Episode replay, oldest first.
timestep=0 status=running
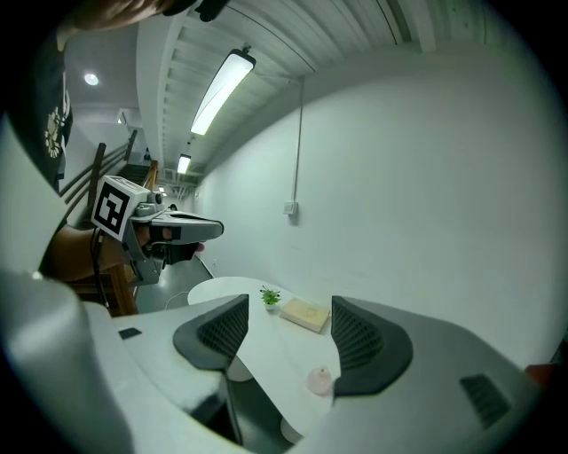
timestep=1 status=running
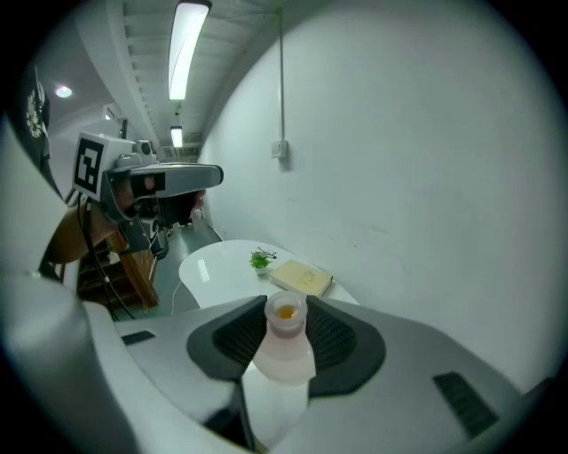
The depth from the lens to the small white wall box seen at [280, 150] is five hundred eighty-six millimetres.
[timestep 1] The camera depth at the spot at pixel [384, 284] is three hundred eighty-seven millimetres.
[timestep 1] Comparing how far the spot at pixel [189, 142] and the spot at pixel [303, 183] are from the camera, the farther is the spot at pixel [189, 142].
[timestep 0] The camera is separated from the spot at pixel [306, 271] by seven hundred seventy-nine millimetres.
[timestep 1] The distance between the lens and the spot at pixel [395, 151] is two hundred eighty-three millimetres.
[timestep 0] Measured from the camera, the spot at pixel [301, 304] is six hundred thirty-one millimetres away.
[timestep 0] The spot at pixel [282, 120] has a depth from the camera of nine hundred fifty-seven millimetres.
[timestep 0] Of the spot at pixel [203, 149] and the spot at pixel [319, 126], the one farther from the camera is the spot at pixel [203, 149].
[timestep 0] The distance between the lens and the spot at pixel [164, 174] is two thousand six hundred fifty-eight millimetres.
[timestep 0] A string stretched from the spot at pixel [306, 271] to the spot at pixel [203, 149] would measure two thousand seven hundred forty-seven millimetres.
